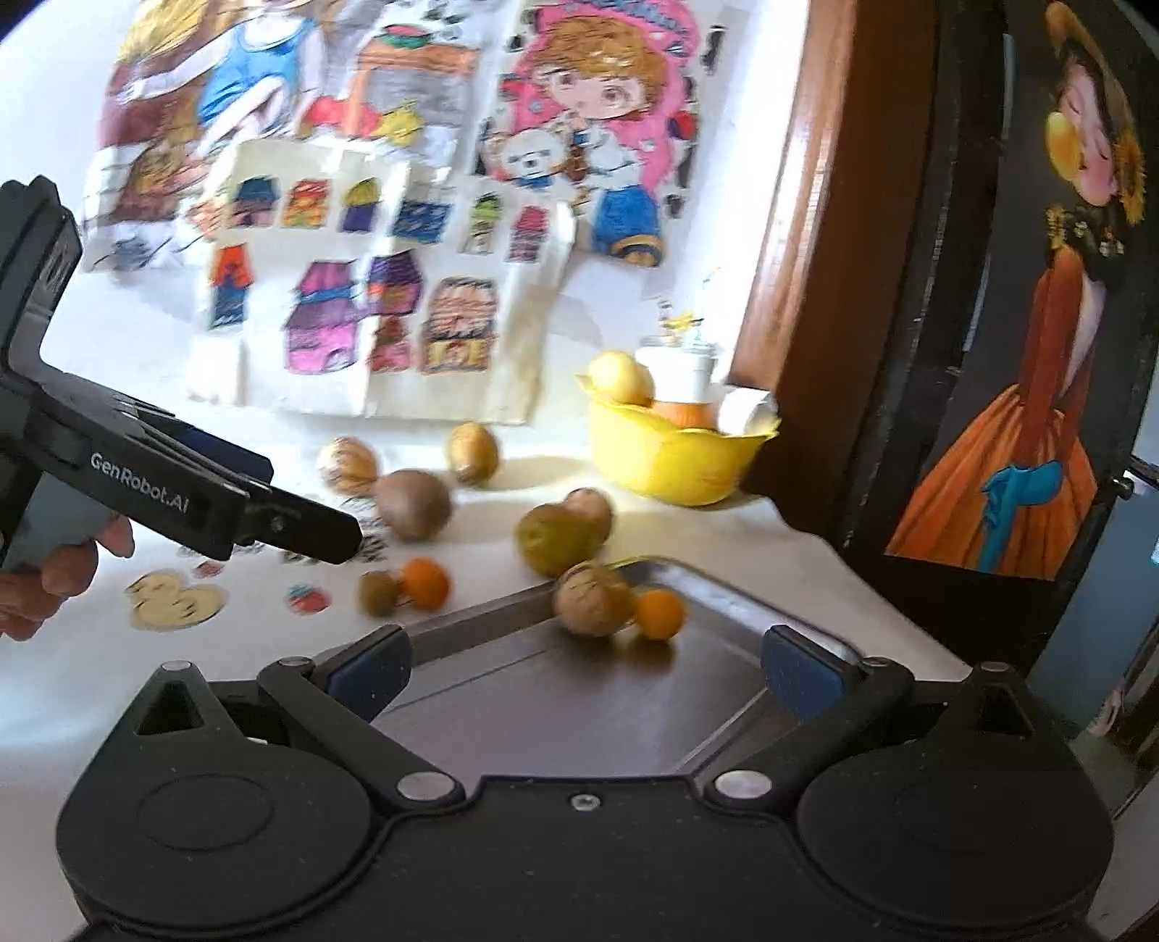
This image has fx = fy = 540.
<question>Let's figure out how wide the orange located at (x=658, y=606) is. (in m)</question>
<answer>Just about 0.03 m.</answer>
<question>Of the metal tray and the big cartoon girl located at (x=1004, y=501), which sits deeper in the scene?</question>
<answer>I think the big cartoon girl.</answer>
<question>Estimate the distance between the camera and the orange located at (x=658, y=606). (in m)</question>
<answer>Looks like 0.33 m.</answer>
